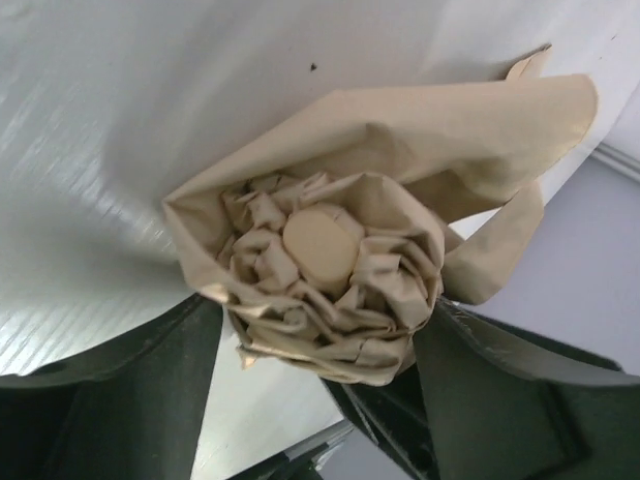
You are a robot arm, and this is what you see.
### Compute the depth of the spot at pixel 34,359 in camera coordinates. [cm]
~10.6 cm

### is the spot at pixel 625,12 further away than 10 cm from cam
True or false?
true

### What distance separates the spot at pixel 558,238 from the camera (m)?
~0.812 m

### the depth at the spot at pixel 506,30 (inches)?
~7.1 in

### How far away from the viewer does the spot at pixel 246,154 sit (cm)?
~10.5 cm

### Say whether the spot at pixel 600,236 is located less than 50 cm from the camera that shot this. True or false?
false

